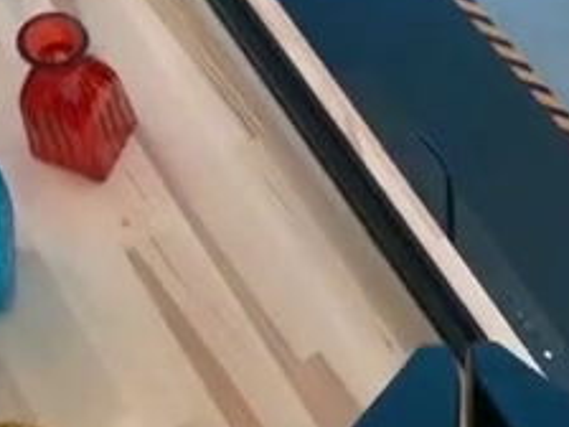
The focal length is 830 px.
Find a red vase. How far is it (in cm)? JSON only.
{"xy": [80, 120], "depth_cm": 47.6}
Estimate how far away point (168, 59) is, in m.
0.572
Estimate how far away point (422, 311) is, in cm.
53.7
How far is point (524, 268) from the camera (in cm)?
148.4
